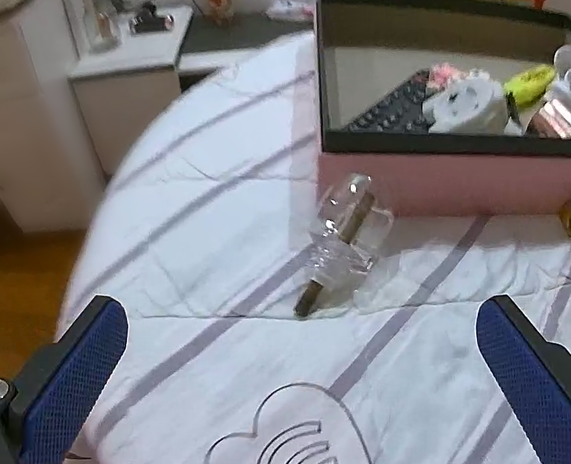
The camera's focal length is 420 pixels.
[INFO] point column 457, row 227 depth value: 0.228 meters
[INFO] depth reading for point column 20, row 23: 0.677 meters
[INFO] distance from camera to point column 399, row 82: 0.326 meters
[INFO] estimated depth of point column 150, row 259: 0.219 meters
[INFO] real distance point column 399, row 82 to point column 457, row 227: 0.156 meters
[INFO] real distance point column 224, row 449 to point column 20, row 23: 0.902 meters
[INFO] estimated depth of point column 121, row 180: 0.263 meters
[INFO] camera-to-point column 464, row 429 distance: 0.155 meters
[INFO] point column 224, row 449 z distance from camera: 0.155 meters
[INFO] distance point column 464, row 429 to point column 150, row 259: 0.175 meters
